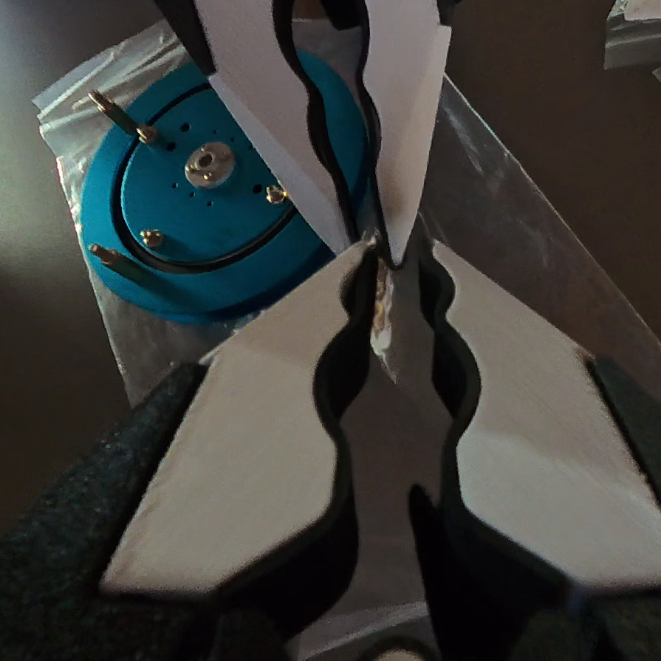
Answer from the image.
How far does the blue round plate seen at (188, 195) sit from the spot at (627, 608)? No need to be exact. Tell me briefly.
Estimated: 212 millimeters.
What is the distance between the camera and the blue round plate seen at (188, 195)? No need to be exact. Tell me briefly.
I'd estimate 237 millimeters.
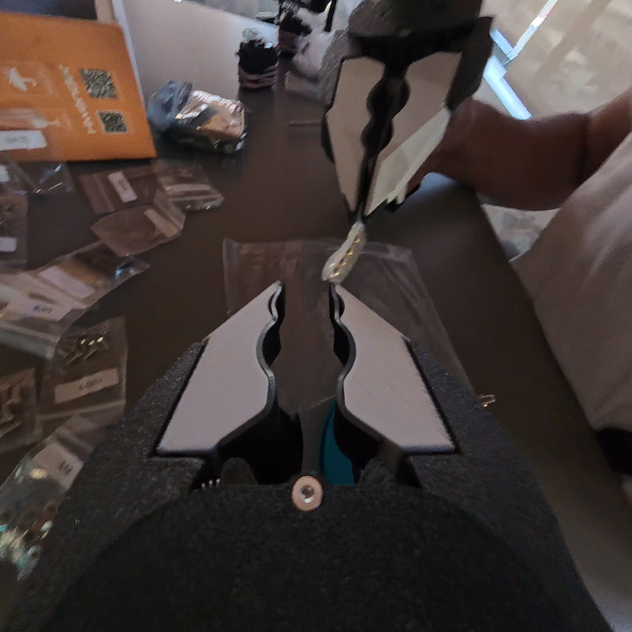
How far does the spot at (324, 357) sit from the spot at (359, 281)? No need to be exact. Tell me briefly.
Estimated: 77 millimeters.
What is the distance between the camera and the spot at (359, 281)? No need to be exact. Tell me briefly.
I'd estimate 241 millimeters.
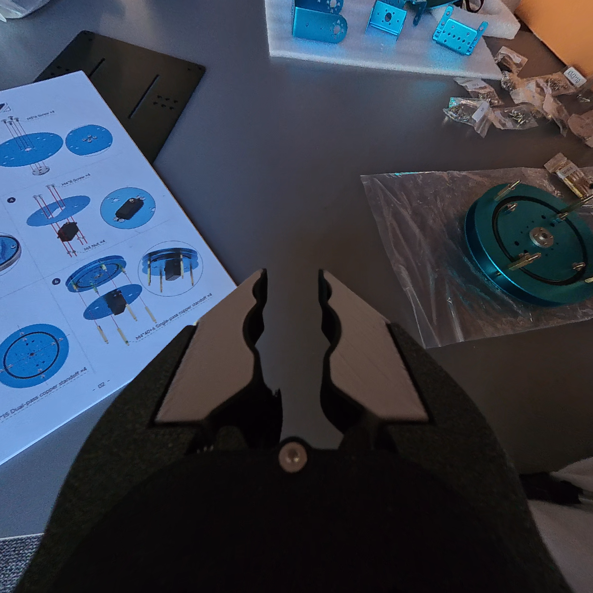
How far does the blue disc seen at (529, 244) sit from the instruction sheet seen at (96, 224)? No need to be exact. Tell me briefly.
Estimated: 357 millimeters.
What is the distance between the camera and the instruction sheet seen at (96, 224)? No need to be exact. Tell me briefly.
I'd estimate 192 millimeters.
